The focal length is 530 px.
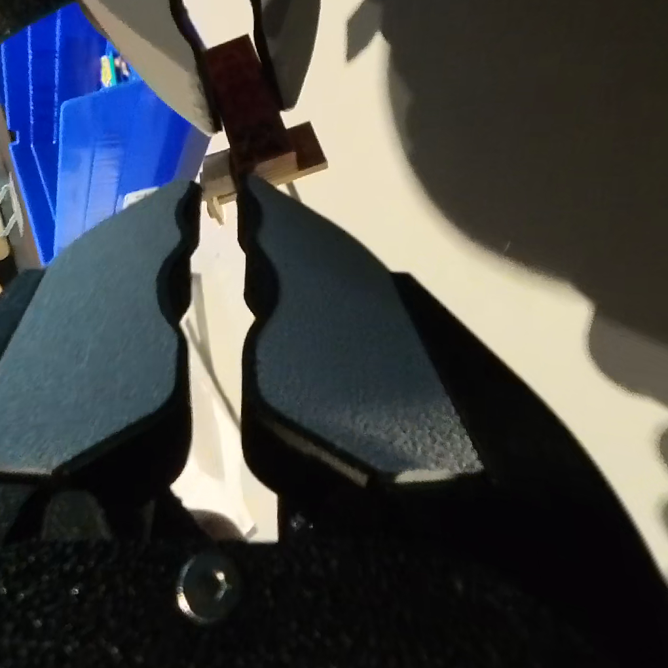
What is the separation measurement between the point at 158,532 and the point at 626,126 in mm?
160

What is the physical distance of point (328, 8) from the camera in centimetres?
22.4

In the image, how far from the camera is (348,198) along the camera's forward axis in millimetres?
257

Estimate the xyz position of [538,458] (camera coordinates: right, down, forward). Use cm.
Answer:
(2.3, 1.3, 7.6)

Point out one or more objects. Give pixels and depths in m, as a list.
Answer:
- dark red plate (250, 106): 0.135 m

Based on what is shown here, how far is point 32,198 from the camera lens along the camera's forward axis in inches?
20.20

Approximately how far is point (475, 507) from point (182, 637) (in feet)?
0.115

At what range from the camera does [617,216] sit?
0.565 feet

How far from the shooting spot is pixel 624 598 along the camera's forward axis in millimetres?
66

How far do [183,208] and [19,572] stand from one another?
7.4cm

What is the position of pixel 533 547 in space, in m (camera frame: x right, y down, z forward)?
(0.019, 0.021, 0.068)

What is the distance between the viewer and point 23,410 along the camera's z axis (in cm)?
6.6

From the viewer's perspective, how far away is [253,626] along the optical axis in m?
0.052

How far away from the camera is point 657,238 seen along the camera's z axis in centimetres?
16.8
